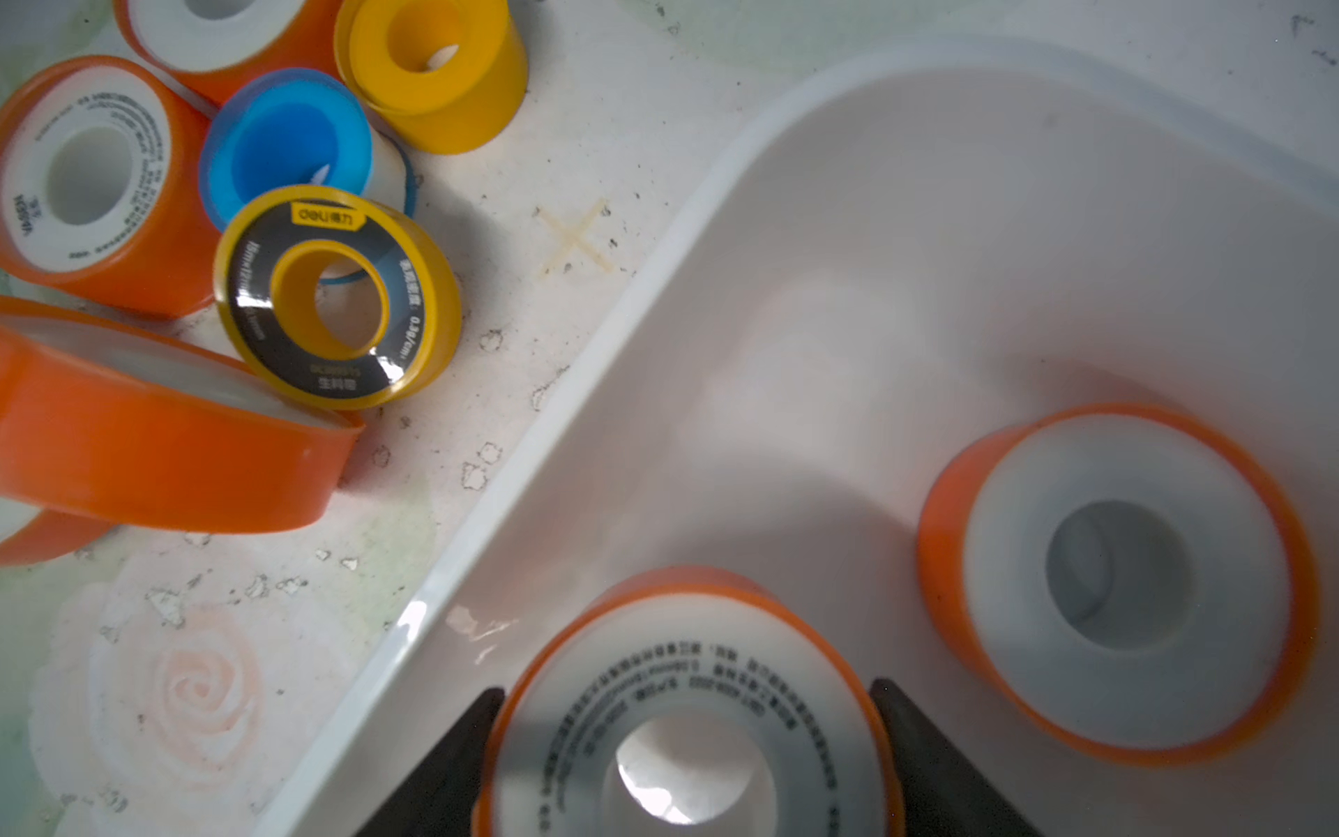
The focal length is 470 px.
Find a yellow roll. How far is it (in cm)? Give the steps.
Pixel: (453, 106)
Edges: (342, 77), (526, 77)
Size in pixels = 526 - 342 = 184 px
Actual size ~ 5.7 cm
Distance from the camera = focal length * actual size / size in pixels = 470 * 5.7 / 184 = 14.6 cm
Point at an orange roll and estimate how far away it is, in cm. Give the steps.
Pixel: (216, 44)
Edges: (137, 52), (333, 52)
Size in pixels = 333 - 137 = 196 px
Actual size ~ 6.3 cm
Distance from the camera = focal length * actual size / size in pixels = 470 * 6.3 / 196 = 15.1 cm
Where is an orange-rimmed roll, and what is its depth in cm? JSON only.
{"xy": [146, 434], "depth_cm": 9.2}
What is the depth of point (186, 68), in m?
0.148
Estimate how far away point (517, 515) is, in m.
0.082
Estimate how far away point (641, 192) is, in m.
0.154
